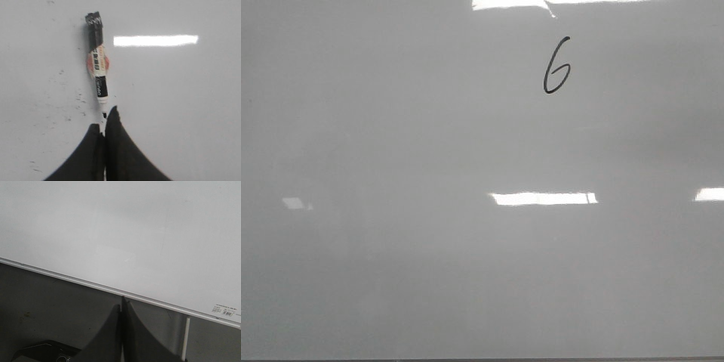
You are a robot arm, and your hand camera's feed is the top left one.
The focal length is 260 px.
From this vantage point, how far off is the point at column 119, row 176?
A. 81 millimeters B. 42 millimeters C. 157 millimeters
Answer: A. 81 millimeters
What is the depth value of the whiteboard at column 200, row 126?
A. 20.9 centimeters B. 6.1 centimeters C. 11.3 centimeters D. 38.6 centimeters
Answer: D. 38.6 centimeters
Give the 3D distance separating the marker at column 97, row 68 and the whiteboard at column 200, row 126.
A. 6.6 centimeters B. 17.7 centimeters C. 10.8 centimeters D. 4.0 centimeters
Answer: B. 17.7 centimeters
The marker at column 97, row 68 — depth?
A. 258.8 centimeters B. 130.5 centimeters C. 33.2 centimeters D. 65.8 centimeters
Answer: C. 33.2 centimeters
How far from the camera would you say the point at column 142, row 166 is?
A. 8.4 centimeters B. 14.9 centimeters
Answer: A. 8.4 centimeters
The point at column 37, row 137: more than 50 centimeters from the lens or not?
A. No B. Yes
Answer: A. No
